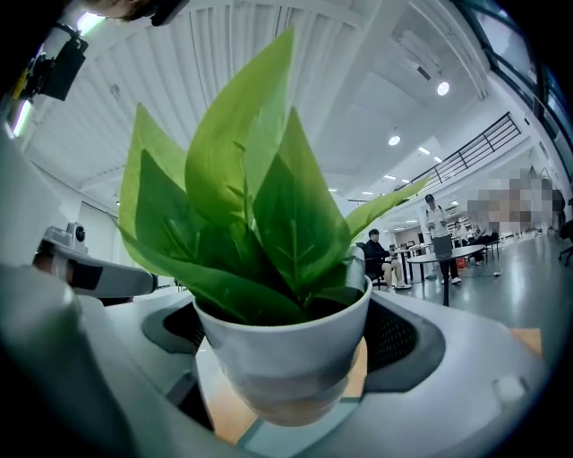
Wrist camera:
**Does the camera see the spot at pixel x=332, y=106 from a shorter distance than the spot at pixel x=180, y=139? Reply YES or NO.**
YES

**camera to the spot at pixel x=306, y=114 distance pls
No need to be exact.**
~1.4 m

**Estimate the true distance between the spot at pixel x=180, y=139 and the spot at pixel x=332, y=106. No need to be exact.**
~2.1 m

